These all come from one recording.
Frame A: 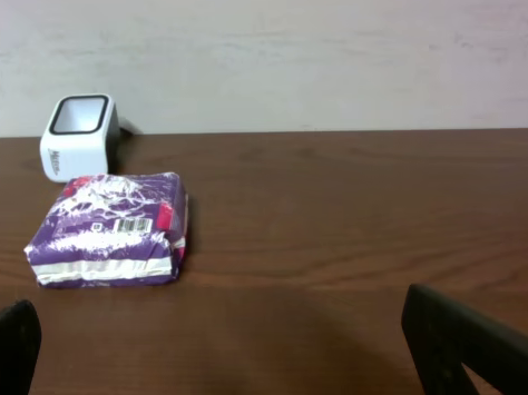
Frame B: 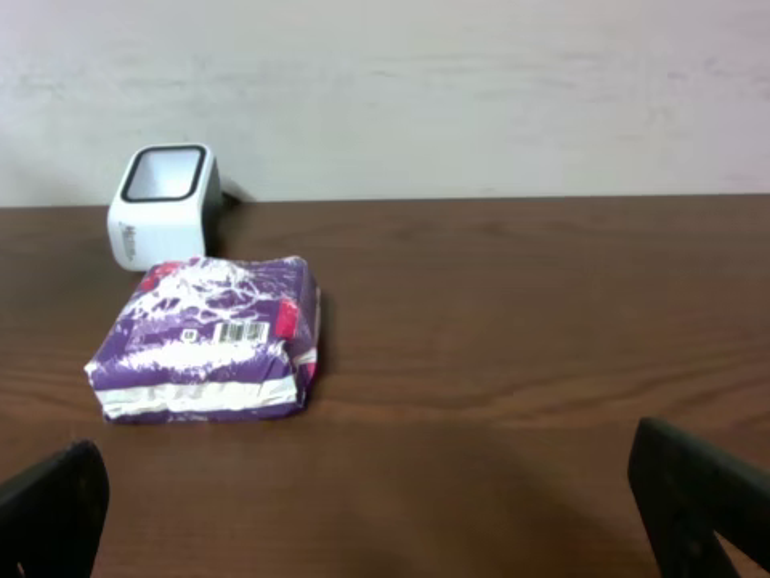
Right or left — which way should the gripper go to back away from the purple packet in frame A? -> Right
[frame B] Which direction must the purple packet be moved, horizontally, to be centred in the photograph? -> Right
